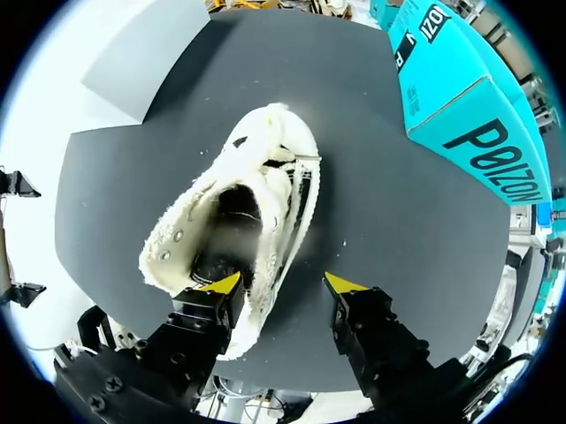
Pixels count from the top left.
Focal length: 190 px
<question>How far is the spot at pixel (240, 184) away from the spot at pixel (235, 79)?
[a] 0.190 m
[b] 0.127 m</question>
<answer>[a] 0.190 m</answer>
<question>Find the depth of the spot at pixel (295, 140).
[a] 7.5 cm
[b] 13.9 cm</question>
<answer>[b] 13.9 cm</answer>
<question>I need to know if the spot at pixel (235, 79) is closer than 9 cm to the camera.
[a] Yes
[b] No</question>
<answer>[b] No</answer>
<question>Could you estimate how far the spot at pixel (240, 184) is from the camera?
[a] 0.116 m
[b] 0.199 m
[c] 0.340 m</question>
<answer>[a] 0.116 m</answer>
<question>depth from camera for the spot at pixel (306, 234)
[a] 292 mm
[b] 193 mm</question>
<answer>[b] 193 mm</answer>
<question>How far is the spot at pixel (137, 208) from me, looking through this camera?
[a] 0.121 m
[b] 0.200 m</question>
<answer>[b] 0.200 m</answer>
